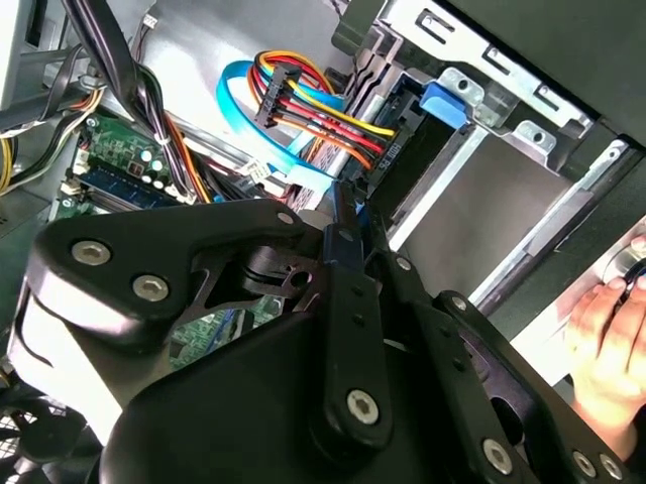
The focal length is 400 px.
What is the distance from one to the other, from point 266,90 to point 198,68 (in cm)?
16.4

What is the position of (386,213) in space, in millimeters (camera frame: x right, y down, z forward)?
(27, -11, 170)

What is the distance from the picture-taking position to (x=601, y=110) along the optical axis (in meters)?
0.13

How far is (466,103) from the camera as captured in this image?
0.465 ft

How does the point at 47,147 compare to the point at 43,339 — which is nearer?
the point at 43,339

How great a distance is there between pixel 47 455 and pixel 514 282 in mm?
338

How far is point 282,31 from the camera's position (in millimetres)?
270

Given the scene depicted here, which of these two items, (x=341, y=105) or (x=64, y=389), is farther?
(x=341, y=105)

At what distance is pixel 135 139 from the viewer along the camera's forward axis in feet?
0.95

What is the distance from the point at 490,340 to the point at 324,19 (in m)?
0.24

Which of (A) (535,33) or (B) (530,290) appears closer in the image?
(A) (535,33)

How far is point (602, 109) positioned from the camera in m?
0.13

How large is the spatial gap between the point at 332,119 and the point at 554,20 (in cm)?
7.4

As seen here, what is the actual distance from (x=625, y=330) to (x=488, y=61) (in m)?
0.32

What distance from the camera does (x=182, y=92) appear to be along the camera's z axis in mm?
290

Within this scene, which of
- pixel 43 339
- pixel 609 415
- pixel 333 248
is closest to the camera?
pixel 43 339

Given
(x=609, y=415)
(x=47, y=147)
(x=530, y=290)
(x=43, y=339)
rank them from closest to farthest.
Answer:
(x=43, y=339)
(x=530, y=290)
(x=47, y=147)
(x=609, y=415)

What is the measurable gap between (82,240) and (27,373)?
31 mm

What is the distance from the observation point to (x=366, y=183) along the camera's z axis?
157 mm

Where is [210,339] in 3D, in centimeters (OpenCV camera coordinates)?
(-10.7, 9.6, 38.2)

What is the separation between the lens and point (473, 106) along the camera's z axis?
141mm

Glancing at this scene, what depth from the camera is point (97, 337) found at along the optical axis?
67mm

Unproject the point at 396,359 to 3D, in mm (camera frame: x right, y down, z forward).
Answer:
(17, 27, 89)
